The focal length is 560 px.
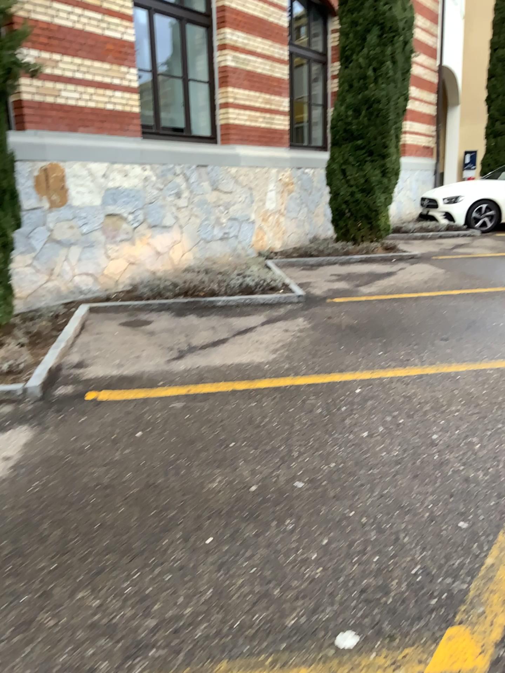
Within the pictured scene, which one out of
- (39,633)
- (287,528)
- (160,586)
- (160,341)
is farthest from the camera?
(160,341)

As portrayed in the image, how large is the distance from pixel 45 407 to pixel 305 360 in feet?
6.11

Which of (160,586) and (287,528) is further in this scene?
(287,528)

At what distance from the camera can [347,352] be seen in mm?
4348

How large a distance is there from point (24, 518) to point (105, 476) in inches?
16.6

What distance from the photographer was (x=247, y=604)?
187cm

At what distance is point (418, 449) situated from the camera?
284 cm

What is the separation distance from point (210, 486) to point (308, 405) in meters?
1.06

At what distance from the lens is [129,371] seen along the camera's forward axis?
409 centimetres

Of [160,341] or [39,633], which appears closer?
[39,633]

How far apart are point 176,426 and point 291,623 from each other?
1.60 m

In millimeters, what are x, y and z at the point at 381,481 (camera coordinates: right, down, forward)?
(599, 701, 2580)

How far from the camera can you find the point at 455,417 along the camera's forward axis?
3.14 meters

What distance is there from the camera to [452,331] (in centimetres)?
470

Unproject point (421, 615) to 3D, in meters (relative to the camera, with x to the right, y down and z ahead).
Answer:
(0.54, 0.92, 1.80)

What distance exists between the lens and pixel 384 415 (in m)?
3.23

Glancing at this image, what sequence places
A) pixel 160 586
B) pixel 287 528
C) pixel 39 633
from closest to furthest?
pixel 39 633 < pixel 160 586 < pixel 287 528

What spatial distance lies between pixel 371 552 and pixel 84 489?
1.31 metres

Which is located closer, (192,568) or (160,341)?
(192,568)

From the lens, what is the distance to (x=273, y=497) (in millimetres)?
2479

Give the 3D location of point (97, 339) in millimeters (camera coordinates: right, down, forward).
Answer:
(-1296, 84, 4707)

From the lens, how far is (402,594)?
1.89 meters

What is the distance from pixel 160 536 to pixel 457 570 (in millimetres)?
1120
